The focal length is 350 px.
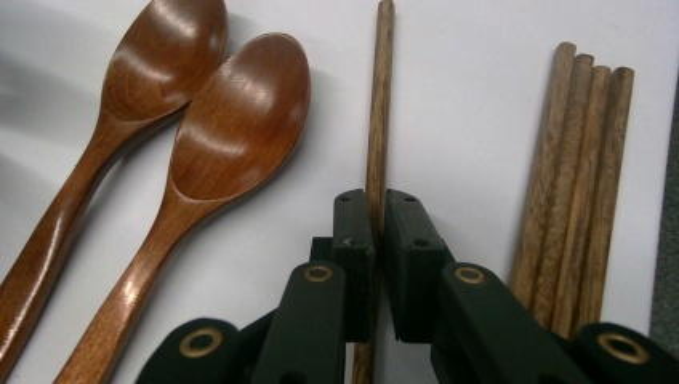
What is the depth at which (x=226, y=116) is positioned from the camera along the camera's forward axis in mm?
121

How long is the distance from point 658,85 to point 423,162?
0.10 m

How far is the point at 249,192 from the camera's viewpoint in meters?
0.11

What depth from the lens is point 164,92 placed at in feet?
0.42

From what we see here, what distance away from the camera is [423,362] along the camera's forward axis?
4.04 inches

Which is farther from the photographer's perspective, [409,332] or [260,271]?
[260,271]

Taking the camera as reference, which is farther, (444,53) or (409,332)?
(444,53)

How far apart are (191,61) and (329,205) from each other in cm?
7.5

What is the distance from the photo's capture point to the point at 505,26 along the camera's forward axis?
0.504 ft

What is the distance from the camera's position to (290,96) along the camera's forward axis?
11.9cm

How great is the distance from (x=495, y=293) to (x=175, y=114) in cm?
11.7

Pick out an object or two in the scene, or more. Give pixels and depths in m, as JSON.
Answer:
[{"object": "single brown wooden chopstick", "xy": [381, 96], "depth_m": 0.134}]

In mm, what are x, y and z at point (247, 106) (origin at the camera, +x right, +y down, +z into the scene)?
(-32, -30, 121)

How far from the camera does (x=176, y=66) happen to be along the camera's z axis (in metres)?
0.13

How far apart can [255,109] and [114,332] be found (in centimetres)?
8.0

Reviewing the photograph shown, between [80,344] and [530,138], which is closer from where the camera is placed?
[80,344]

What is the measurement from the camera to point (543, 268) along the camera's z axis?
107 mm

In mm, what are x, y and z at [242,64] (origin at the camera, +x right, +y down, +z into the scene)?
(-35, -46, 125)
